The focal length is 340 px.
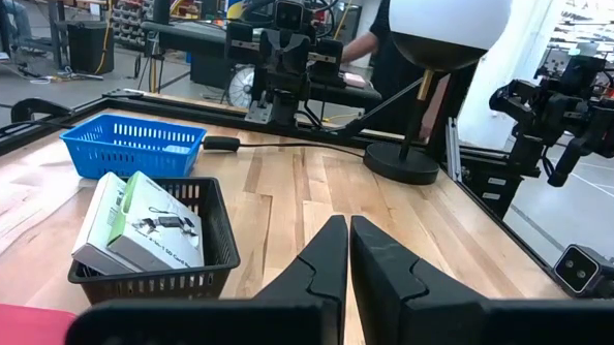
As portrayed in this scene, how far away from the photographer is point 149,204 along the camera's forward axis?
315 mm

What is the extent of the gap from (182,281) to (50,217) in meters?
0.24

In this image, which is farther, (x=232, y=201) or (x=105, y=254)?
(x=232, y=201)

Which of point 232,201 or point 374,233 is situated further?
point 232,201

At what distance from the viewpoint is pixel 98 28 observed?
10.642 ft

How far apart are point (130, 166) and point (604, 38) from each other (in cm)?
407.2

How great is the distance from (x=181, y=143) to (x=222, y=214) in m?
0.30

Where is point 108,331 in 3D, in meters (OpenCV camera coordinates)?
(-0.021, 0.017, 0.036)

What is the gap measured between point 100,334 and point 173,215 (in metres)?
0.32

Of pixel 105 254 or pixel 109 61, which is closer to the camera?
pixel 105 254

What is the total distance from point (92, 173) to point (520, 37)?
138.36 inches

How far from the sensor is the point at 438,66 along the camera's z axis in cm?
64.1

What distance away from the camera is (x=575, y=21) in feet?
9.80

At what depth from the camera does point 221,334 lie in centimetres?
3.6

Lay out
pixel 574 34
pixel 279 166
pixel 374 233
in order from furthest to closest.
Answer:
pixel 574 34 > pixel 279 166 > pixel 374 233

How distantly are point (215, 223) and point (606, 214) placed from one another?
293.3 cm

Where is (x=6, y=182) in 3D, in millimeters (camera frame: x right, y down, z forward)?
(-384, 13, 438)

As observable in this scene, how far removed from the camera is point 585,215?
2.20m

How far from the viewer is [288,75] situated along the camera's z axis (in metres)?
0.69

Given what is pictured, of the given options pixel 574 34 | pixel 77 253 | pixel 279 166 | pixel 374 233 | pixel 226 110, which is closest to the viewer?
pixel 374 233

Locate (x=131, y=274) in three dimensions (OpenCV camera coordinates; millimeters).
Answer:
(-128, 75, 249)

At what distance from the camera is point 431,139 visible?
2.587 ft

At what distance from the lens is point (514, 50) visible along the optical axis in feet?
9.70
